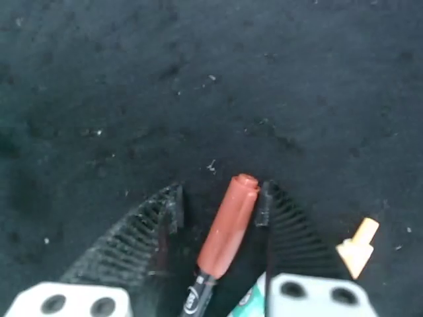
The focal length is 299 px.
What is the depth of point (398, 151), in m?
0.12
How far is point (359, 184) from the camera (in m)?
0.12
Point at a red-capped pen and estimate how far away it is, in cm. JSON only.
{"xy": [228, 225], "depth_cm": 12.2}
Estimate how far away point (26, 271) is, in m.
0.13
